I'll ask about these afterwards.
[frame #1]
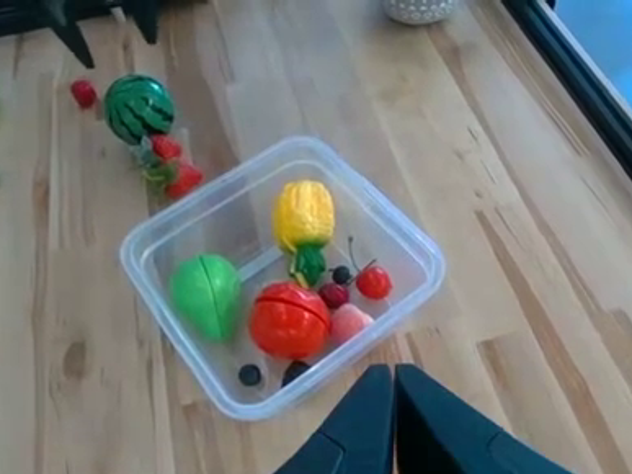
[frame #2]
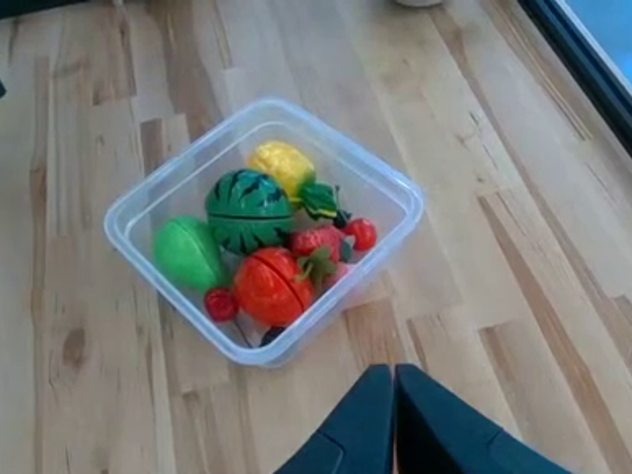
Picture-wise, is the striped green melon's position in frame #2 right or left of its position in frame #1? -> right
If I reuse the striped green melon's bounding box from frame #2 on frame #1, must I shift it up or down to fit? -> up
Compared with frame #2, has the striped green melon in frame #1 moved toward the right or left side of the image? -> left
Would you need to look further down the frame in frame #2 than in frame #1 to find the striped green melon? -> yes
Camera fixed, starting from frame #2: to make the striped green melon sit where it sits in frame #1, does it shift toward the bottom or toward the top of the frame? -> toward the top
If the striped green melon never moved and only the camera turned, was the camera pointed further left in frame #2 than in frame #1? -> yes
